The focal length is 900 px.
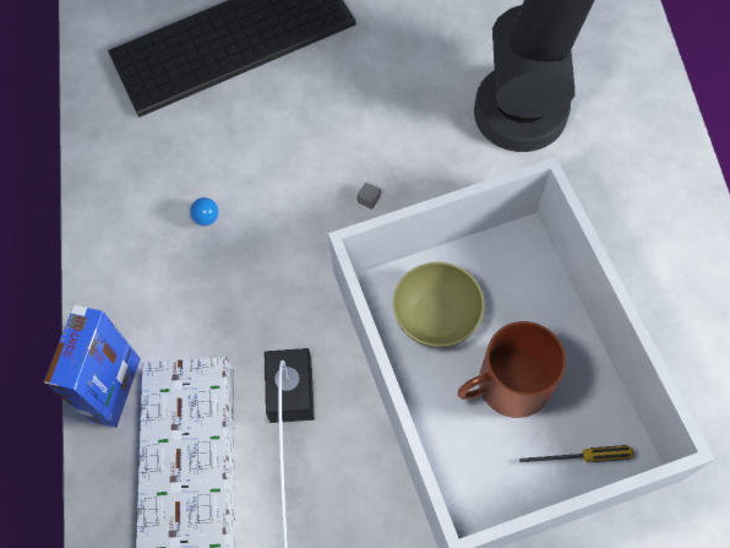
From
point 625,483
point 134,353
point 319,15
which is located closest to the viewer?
point 625,483

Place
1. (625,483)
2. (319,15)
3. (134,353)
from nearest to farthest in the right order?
(625,483) → (134,353) → (319,15)

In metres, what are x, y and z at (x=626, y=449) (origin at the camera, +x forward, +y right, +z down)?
(1.087, 0.310, 0.208)

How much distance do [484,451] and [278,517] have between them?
0.861ft

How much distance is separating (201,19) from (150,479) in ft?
2.331

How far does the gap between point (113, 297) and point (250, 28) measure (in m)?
0.463

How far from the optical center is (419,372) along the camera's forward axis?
1148 mm

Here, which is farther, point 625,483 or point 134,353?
point 134,353

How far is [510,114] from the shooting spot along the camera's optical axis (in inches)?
49.17

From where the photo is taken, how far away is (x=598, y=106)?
1.306 m

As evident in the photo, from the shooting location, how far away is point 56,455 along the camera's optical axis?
180.7cm

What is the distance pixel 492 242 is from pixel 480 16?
38.0cm

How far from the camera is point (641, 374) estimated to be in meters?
1.067

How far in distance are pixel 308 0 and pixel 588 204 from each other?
0.525 meters

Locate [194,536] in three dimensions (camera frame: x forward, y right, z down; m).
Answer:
(1.014, -0.194, 0.298)

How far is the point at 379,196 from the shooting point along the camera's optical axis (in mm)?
1246

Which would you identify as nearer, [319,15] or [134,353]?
[134,353]

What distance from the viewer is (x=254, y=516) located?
1.082 m

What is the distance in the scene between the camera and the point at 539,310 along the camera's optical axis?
1178mm

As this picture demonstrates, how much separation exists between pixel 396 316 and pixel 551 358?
195mm

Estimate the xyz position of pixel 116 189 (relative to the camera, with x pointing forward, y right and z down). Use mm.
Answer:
(1270, -354, -121)

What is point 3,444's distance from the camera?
5.964 ft
